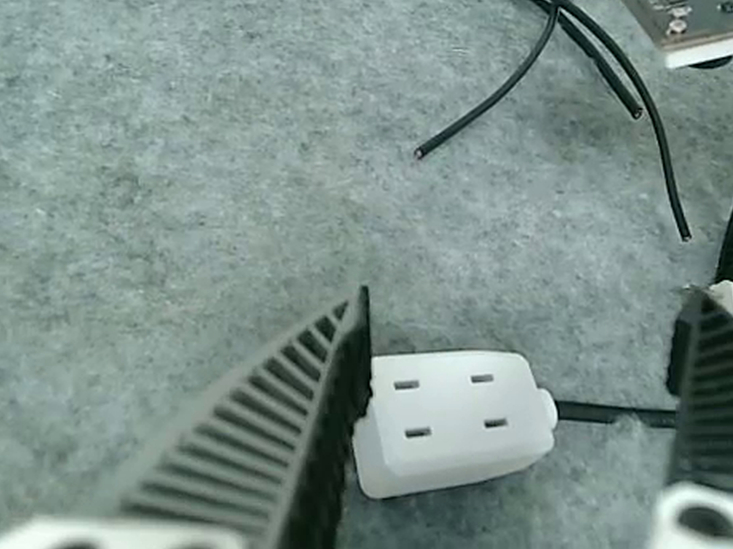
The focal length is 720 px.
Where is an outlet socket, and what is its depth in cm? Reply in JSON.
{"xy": [450, 420], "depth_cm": 17.4}
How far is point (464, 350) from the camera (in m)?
0.210
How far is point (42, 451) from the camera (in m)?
0.158
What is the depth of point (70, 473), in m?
0.158
